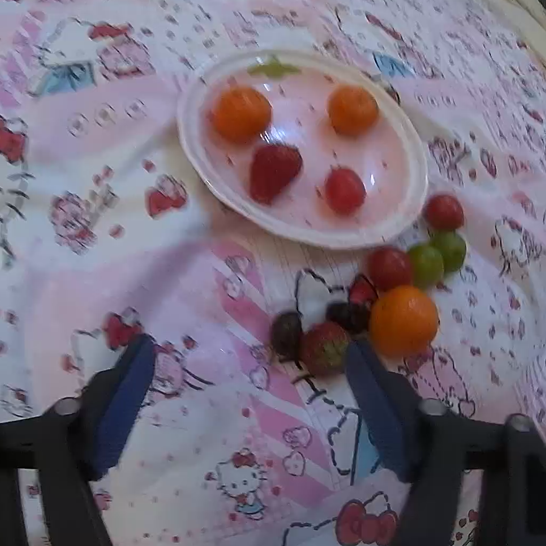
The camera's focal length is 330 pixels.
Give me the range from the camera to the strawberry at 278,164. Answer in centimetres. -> 20.7 centimetres
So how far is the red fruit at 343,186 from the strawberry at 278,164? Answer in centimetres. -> 4.8 centimetres
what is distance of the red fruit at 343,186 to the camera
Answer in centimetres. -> 21.5 centimetres
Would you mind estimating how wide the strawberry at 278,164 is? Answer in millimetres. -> 32 millimetres
